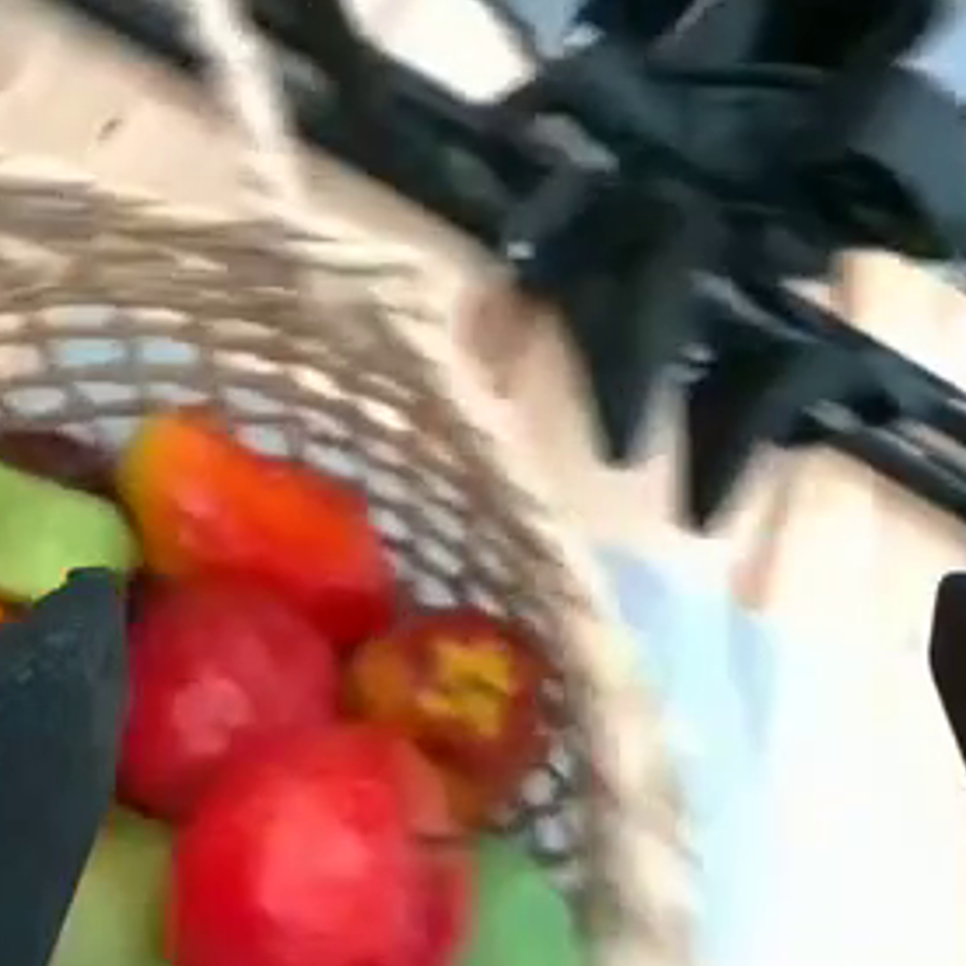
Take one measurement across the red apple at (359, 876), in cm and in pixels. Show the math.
Physical size: about 7.9 cm
Opposite edges: (173, 876), (470, 876)
Size in the image = 470 - 173 = 297 px
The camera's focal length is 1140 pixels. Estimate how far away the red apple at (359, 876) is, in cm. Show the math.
Depth = focal length * physical size / size in the image = 1140 * 7.9 / 297 = 30.3 cm
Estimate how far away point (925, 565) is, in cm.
60.1
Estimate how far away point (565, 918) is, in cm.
34.2
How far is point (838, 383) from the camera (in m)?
0.368
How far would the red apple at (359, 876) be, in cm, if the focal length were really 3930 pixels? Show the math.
Depth = focal length * physical size / size in the image = 3930 * 7.9 / 297 = 104.5 cm
